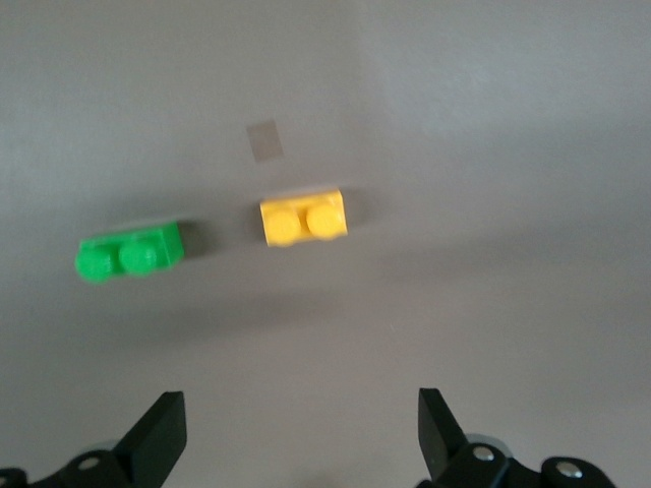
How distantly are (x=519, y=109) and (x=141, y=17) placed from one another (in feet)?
1.007

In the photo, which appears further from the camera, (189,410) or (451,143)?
(189,410)

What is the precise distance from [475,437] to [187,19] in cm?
46.1

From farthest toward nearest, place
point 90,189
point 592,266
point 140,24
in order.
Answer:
point 592,266
point 90,189
point 140,24

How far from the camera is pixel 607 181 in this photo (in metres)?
0.347

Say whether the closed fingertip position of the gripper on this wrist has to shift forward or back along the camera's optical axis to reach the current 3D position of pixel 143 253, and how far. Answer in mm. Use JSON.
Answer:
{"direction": "forward", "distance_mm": 121}

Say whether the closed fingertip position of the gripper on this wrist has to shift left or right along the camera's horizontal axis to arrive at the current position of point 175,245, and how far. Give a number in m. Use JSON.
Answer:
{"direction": "left", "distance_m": 0.115}

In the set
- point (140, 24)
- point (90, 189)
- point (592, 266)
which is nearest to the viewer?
point (140, 24)

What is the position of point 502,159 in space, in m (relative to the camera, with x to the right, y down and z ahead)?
(0.150, -0.077, 0.337)

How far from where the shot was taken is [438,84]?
1.046 ft

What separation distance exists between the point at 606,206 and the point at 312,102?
0.278 meters

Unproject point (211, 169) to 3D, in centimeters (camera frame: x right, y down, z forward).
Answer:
(-9.7, -6.5, 32.4)

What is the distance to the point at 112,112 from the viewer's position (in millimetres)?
307

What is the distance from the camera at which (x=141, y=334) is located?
1.157 ft

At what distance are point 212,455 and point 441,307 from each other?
0.268m

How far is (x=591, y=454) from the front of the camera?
0.418 metres

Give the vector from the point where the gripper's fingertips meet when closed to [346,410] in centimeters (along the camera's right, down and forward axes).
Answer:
(2.8, 9.6, 22.1)

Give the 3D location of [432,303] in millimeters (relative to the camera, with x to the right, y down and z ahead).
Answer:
(96, 51, 364)

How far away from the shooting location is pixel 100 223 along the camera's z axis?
0.327 meters

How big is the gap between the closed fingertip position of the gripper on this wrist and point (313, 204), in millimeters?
160

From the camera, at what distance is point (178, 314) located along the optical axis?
35.1cm

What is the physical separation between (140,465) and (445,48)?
0.333 meters

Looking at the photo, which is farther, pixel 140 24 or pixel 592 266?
pixel 592 266

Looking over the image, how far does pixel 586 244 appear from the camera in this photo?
0.360 meters

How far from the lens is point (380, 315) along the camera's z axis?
364 mm

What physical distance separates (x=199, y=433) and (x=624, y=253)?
0.438 metres

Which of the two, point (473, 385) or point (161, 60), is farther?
point (473, 385)
